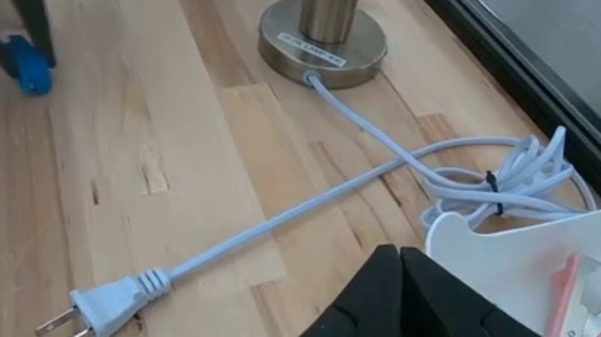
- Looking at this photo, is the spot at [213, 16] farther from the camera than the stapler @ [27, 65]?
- Yes
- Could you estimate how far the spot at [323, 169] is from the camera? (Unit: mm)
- 296mm
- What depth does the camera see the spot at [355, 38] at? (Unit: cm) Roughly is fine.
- 36cm
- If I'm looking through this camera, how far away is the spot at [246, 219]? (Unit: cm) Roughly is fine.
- 27cm
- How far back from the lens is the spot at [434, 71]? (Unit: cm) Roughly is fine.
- 38cm
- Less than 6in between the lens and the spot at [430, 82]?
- No
